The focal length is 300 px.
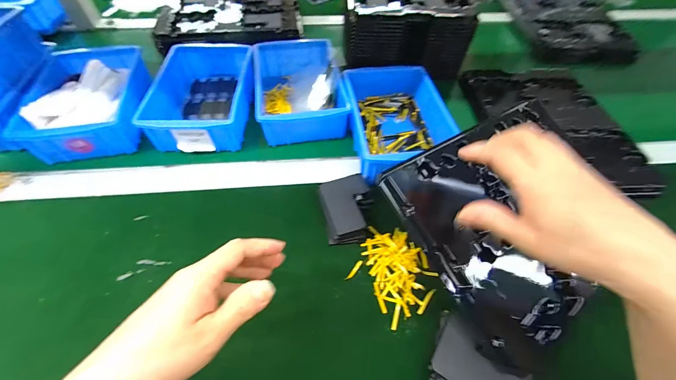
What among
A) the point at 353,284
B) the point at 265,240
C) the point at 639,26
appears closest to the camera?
the point at 265,240

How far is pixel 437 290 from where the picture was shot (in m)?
0.330

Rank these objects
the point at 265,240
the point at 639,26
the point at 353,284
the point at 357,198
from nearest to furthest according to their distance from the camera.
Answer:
the point at 265,240
the point at 353,284
the point at 357,198
the point at 639,26

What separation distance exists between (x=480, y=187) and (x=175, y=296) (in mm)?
313

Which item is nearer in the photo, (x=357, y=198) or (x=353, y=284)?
(x=353, y=284)

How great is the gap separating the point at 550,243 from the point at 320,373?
0.234m

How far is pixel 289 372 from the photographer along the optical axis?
28.8cm

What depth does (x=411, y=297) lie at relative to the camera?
0.327 metres

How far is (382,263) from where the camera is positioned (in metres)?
0.349

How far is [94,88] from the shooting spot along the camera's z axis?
45.9 cm

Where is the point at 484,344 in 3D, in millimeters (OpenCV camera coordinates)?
(131, 138, 266)

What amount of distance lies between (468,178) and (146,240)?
1.280 feet

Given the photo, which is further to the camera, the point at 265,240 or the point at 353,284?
the point at 353,284

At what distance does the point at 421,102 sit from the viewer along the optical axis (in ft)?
1.654

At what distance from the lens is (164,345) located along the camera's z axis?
18.2 cm

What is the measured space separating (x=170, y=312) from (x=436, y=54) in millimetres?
548

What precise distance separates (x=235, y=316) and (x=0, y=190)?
43.3 centimetres

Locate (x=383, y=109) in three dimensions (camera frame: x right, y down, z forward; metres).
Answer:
(0.078, -0.139, 0.510)

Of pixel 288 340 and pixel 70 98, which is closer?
pixel 288 340

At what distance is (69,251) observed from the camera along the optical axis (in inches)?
13.86

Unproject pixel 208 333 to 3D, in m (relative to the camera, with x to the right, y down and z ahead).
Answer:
(-0.084, 0.093, 0.193)

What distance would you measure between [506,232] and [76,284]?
1.428 ft

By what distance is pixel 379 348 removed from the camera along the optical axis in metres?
0.303
